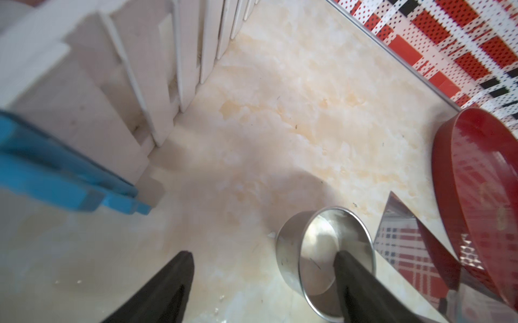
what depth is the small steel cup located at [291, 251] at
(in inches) About 5.1 inches.
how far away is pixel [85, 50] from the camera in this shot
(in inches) About 1.9 inches.
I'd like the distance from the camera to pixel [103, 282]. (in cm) About 11.0 centimeters.
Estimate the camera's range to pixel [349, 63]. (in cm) About 25.6 centimeters.
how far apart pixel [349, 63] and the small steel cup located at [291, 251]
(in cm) About 25.0 centimeters.
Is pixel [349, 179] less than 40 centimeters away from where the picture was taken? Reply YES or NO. YES.
